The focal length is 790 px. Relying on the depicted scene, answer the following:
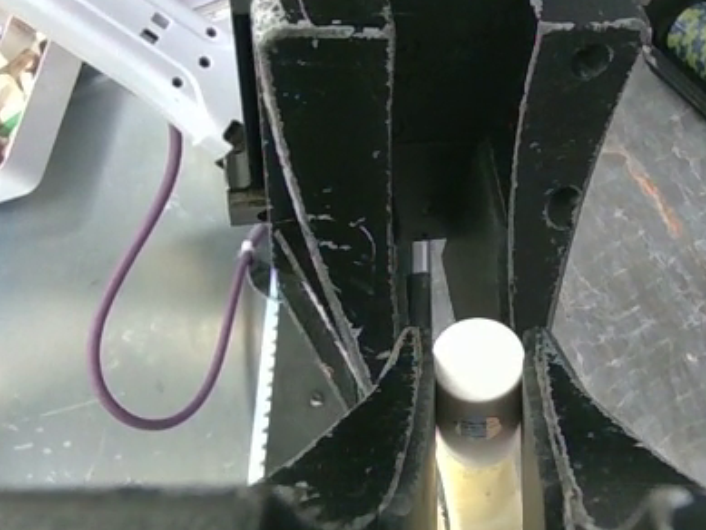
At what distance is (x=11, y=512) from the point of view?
0.04 m

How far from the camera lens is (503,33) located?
5.53 inches

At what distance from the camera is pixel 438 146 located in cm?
16.8

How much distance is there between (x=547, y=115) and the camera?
5.49 inches

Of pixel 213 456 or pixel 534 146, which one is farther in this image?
pixel 213 456

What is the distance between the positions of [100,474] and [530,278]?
1.694 feet

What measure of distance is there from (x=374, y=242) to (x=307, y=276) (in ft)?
0.12

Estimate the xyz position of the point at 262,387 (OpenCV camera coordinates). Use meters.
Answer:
(-0.059, 0.084, 0.562)

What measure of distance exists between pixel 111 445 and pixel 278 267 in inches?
18.07

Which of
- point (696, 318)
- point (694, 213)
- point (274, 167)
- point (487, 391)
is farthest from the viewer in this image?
point (694, 213)

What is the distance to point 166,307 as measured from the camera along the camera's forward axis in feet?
2.13

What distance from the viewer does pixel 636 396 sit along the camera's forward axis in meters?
0.42

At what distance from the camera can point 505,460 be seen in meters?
0.14

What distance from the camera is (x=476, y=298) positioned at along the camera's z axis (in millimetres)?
182

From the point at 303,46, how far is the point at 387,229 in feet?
0.13

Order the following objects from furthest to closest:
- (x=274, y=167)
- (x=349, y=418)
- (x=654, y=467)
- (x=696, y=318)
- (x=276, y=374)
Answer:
(x=276, y=374), (x=696, y=318), (x=274, y=167), (x=349, y=418), (x=654, y=467)

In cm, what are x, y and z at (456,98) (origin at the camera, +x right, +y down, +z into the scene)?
(2.1, -3.3, 15.5)

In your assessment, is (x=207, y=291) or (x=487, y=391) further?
(x=207, y=291)

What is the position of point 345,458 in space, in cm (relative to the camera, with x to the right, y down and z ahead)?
(0.0, 2.1, 8.7)

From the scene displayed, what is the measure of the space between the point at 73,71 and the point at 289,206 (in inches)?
27.90

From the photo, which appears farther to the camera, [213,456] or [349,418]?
[213,456]

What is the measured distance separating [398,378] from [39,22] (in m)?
0.38

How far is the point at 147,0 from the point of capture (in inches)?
17.04
